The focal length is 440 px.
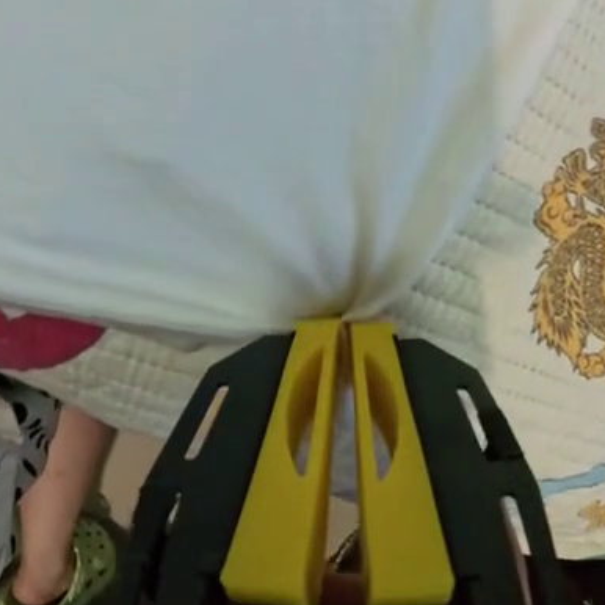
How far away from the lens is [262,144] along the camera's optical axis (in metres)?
0.176

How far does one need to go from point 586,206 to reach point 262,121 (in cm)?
18.5

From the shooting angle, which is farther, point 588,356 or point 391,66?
point 588,356

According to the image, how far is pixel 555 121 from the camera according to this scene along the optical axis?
19.9cm

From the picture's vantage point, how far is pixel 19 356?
0.212m

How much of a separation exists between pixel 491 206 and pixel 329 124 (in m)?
0.095

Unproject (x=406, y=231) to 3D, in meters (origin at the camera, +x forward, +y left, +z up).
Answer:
(0.207, -0.050, 0.035)

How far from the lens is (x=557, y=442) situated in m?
0.272

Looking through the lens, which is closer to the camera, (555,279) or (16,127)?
(16,127)

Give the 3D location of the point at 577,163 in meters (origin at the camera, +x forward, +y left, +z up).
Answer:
(0.208, -0.149, 0.079)

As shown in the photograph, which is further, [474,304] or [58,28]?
[474,304]

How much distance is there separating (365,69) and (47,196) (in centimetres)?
14.0

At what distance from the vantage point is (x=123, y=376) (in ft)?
0.722

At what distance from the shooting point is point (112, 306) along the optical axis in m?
0.177

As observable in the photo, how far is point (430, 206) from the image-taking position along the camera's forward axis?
20.5cm

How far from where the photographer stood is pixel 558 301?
235 millimetres

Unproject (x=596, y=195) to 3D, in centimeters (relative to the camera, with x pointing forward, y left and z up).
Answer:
(21.7, -16.8, 6.5)

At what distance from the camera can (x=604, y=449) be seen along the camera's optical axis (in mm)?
282

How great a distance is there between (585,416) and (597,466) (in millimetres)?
68

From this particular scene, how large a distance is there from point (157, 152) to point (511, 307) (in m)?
0.199

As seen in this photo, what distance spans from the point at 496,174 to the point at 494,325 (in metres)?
0.084
